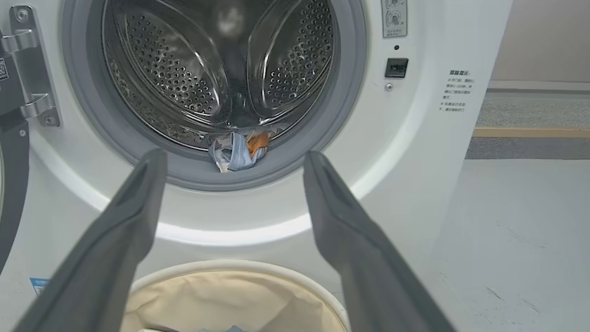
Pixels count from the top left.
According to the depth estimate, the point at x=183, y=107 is 45.5 centimeters from the camera.
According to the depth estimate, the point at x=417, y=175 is 45.0 centimeters from the camera.
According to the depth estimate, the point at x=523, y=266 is 84.0 centimeters from the camera.
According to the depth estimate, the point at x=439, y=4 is 34.1 centimeters from the camera.
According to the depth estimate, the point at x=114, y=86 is 41.1 centimeters from the camera.
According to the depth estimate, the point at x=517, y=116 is 126.5 centimeters from the camera.
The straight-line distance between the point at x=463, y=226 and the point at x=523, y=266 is 14.2 centimeters.
